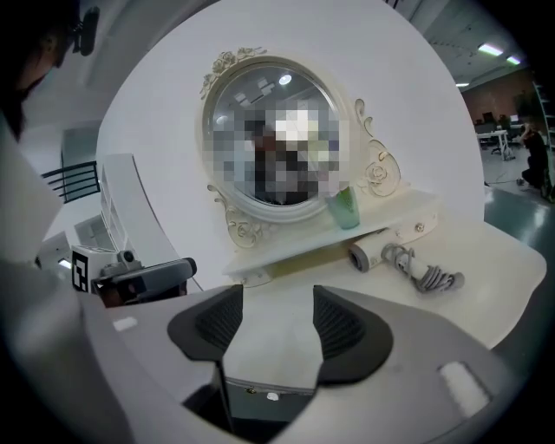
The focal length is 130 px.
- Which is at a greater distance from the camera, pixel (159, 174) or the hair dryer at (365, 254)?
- Pixel (159, 174)
